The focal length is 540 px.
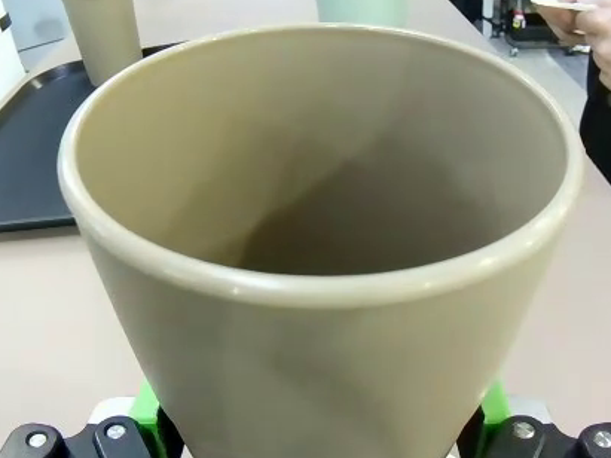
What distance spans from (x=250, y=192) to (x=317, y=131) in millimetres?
22

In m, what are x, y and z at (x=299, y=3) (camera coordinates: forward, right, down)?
(0.726, -0.009, -0.321)

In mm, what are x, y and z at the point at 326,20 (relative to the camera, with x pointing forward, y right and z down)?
(418, 17, -170)

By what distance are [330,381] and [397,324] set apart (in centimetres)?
1.3

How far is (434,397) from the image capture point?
0.078m

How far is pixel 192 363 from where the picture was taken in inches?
2.87

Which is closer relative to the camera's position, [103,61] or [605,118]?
[605,118]

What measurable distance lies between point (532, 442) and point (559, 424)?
139mm

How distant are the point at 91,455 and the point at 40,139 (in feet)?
1.503

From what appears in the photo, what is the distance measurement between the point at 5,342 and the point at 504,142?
0.293 metres

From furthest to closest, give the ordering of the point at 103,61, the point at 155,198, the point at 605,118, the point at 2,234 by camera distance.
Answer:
1. the point at 103,61
2. the point at 605,118
3. the point at 2,234
4. the point at 155,198

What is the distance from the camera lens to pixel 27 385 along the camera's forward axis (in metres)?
0.254

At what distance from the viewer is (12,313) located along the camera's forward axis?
0.299 m

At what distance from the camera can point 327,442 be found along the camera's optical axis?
81 millimetres

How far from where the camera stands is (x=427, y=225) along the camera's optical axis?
126mm

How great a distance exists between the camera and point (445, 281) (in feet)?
0.200

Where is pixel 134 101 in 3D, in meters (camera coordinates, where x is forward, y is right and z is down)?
(0.100, -0.034, -0.025)

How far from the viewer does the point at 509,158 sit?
0.323ft

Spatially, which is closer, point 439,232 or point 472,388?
point 472,388

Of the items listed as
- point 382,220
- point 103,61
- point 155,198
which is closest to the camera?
point 155,198

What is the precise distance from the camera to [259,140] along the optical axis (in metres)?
0.124

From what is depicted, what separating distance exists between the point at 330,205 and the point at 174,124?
4.6cm

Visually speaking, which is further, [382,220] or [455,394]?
[382,220]
